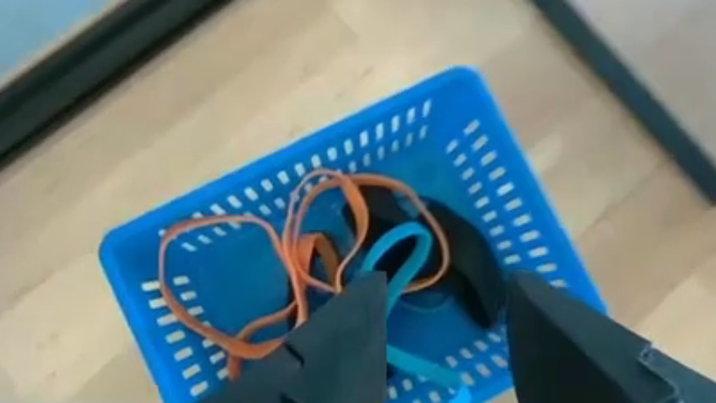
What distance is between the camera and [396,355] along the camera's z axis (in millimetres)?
220

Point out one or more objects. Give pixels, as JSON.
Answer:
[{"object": "band", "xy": [396, 257]}]

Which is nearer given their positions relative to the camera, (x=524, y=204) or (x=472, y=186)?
(x=524, y=204)

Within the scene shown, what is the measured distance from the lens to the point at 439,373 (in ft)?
0.68

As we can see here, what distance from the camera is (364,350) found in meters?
0.08

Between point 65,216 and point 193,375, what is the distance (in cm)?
10.2

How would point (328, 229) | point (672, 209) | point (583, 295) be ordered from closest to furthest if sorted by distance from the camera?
point (583, 295)
point (328, 229)
point (672, 209)

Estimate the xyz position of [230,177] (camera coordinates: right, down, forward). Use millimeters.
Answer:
(-46, -9, 211)

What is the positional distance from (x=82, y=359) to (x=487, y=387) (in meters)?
0.17

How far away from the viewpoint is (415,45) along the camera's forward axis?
0.28 metres

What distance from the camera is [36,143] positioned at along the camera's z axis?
0.27m

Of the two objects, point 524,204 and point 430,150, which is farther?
point 430,150

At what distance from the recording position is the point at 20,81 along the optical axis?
10.02 inches

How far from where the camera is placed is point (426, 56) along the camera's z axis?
27.8 centimetres

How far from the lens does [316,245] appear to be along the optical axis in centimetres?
23.7

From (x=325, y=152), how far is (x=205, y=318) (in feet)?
0.29

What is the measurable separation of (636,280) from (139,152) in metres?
0.24

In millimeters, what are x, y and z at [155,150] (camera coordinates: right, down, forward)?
(-92, -23, 270)
